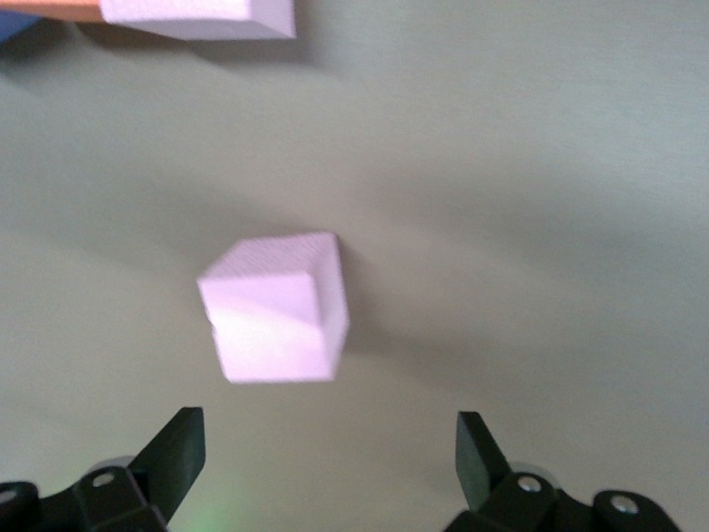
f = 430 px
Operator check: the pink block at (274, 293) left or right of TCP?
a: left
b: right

a

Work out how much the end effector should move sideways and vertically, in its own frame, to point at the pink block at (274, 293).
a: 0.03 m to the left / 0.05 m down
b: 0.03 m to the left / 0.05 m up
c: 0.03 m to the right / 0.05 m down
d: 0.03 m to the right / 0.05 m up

b

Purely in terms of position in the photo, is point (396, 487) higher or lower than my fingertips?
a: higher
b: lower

b

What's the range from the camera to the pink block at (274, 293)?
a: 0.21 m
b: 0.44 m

a

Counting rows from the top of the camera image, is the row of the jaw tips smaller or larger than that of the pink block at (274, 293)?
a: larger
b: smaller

a

